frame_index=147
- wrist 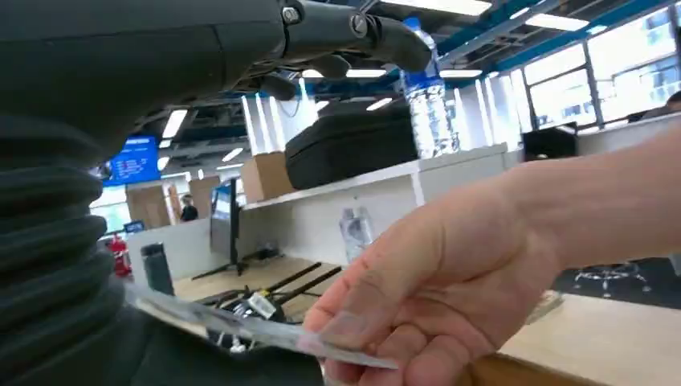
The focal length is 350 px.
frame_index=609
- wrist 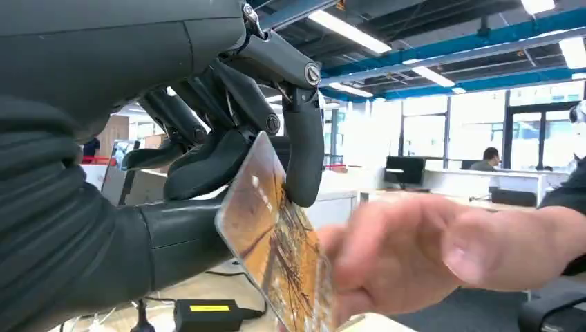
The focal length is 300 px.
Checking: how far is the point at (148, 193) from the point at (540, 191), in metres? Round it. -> 2.4 m
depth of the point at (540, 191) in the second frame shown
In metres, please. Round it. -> 2.0 m
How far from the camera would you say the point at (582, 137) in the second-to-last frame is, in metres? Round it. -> 2.3 m
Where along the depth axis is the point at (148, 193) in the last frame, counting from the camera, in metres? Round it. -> 1.4 m
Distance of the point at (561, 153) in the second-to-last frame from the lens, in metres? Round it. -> 2.3 m
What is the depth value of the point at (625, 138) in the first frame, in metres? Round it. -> 2.1 m
